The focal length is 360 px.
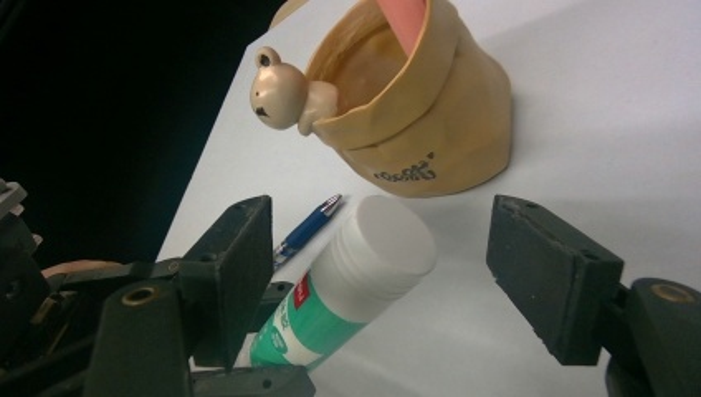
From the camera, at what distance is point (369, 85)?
0.19m

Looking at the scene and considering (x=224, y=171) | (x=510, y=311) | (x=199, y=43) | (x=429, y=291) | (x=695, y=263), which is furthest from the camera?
(x=199, y=43)

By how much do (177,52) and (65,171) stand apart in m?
0.47

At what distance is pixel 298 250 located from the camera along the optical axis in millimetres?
261

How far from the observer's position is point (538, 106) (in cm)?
16.4

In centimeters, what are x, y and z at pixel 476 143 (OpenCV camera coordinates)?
(5.2, -2.2, 14.7)

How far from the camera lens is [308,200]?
0.28 meters

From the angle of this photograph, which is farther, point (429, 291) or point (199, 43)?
point (199, 43)

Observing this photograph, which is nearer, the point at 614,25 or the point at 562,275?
the point at 562,275

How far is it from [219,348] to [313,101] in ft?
0.34

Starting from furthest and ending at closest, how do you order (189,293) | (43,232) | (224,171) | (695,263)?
(43,232) > (224,171) > (695,263) > (189,293)

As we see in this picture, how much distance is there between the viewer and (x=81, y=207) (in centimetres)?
94.0

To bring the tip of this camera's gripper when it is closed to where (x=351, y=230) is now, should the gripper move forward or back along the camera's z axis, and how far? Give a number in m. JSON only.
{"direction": "back", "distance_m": 0.025}

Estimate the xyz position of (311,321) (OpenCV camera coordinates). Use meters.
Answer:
(-0.011, 0.035, 0.102)

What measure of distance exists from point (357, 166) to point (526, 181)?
75 millimetres

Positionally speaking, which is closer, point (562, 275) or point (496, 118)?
point (562, 275)

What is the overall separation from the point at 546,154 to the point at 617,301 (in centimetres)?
9.9

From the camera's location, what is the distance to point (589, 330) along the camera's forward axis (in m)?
0.07

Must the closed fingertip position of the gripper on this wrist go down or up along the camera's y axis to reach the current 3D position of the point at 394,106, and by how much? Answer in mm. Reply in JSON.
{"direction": "up", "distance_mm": 38}

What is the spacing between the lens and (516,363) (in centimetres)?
13.1

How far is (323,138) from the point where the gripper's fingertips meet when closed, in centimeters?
5.6

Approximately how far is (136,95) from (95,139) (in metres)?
0.17

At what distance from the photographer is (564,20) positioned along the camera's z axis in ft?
0.56

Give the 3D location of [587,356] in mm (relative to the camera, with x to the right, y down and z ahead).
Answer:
(48, 32, 72)

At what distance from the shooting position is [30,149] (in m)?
0.88

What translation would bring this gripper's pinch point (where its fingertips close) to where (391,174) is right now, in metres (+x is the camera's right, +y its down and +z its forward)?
(0.010, -0.017, 0.052)

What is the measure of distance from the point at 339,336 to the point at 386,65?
0.14 meters
